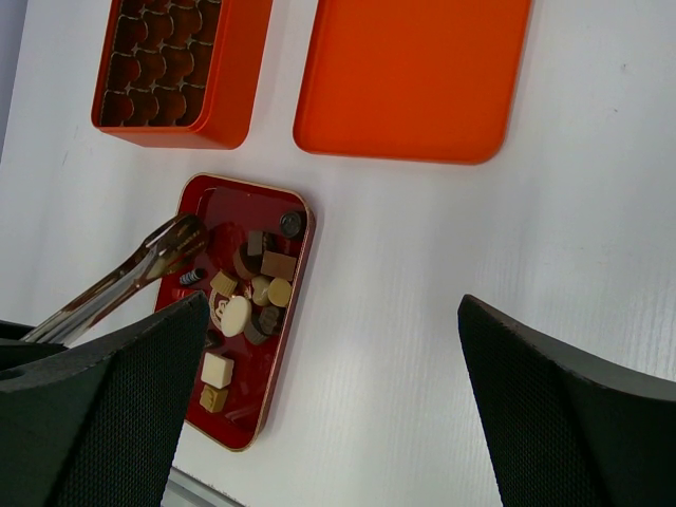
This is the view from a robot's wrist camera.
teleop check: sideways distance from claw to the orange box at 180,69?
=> 16 cm left.
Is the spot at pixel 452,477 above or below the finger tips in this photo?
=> Below.
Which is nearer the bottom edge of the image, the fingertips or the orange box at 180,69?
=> The fingertips.
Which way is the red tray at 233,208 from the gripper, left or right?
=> Left.
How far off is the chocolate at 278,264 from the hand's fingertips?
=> ~22 cm.
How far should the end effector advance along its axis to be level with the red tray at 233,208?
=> ~22 cm.
